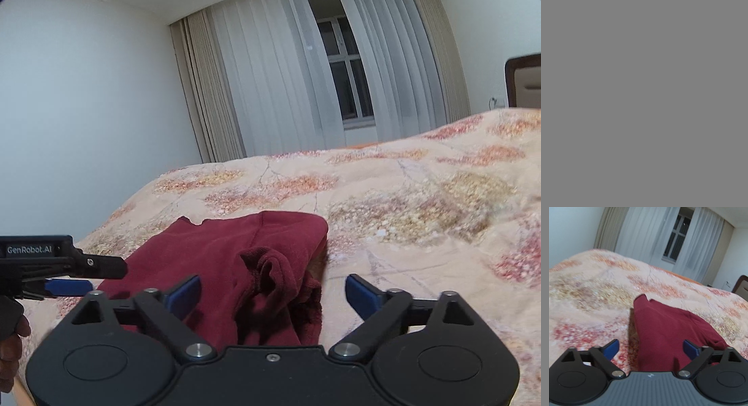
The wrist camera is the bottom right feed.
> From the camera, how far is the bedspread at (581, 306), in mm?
231 millimetres
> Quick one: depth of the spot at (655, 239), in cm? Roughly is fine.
220 centimetres
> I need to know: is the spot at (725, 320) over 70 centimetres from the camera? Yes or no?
No
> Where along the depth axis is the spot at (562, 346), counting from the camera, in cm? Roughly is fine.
13 centimetres
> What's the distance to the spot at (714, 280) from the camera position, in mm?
2578 millimetres
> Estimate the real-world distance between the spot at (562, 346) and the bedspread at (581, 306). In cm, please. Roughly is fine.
12 centimetres
